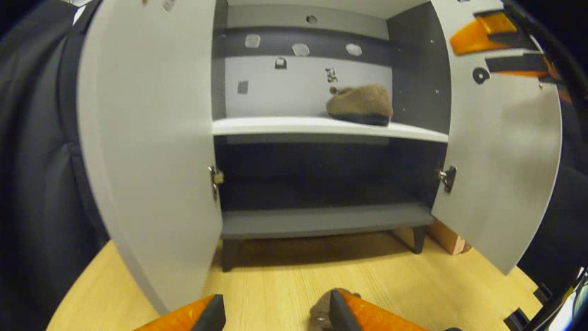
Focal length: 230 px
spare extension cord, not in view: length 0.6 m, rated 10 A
### What's the range from the camera to the wooden floor at 263,291 in millimetres? Number only.
381

### In this image, is the spot at pixel 309,305 over 740mm away from the camera? (Y/N)
N

### Is the distance from the camera to the spot at pixel 279,279 smaller than the distance from the camera to the spot at pixel 277,198? (Y/N)
Y

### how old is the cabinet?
can't tell from the photo

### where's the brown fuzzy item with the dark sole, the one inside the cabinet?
on the white shelf

### distance the spot at pixel 297,274 and the wooden floor at 263,291
Measure in millimetres. Number only.
92

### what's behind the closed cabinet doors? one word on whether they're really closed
Open

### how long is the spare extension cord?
0.6 m

